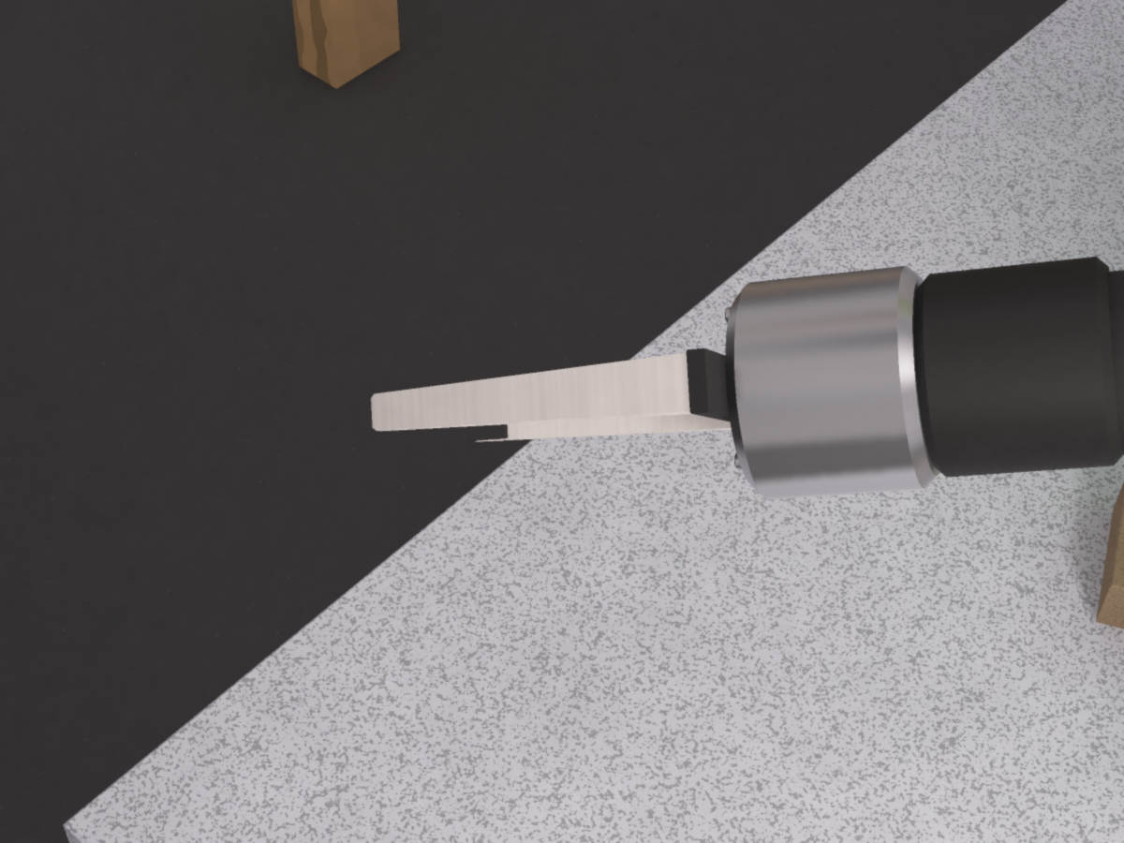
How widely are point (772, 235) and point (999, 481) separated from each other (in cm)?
123.0

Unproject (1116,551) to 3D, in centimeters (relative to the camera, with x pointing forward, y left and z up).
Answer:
(93.6, -28.7, -6.7)

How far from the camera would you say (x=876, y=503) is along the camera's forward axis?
0.996 meters

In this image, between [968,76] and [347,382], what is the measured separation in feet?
3.206

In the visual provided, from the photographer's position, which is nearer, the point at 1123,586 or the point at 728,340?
the point at 728,340

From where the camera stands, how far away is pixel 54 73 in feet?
7.862

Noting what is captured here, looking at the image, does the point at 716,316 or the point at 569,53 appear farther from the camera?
the point at 569,53

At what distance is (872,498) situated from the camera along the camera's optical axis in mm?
998

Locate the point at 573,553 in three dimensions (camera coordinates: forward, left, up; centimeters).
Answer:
(96.8, -0.6, -7.0)

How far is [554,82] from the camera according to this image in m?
2.404

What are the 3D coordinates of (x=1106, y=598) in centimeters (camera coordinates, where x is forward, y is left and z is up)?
(92.8, -27.9, -9.1)

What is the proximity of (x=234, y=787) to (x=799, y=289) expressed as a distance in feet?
1.515

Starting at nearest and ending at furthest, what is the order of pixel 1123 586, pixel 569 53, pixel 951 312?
pixel 951 312
pixel 1123 586
pixel 569 53

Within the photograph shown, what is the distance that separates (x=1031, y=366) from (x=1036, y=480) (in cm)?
53.5

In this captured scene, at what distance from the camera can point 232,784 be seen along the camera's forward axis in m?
0.870

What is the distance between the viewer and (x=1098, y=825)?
0.864 meters

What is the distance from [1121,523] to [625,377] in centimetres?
51.8

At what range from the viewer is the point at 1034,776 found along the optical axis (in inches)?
34.70

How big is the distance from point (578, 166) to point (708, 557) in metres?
1.382

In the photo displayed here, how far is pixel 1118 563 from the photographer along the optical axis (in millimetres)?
930

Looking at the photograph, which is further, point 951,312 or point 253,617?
point 253,617

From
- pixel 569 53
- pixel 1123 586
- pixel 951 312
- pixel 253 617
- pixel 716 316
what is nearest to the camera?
pixel 951 312

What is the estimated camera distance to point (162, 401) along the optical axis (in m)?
2.006
